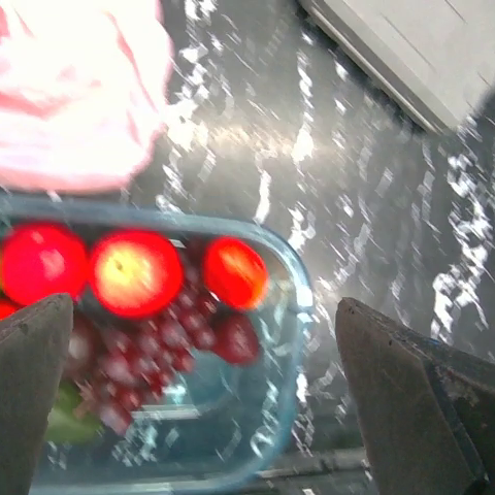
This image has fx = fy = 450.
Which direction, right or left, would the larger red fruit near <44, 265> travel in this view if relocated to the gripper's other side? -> right
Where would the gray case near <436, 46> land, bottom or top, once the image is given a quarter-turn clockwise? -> bottom
